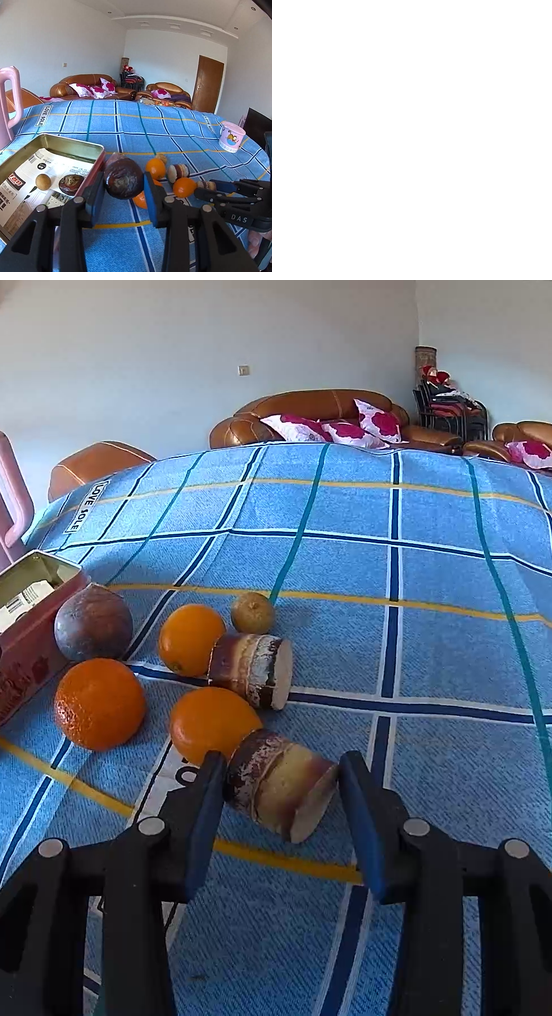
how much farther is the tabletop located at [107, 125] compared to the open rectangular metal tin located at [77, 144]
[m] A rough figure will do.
By about 0.14 metres.
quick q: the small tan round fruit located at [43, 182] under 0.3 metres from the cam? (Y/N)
Y
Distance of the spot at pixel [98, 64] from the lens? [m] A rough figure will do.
Close to 3.02 metres.
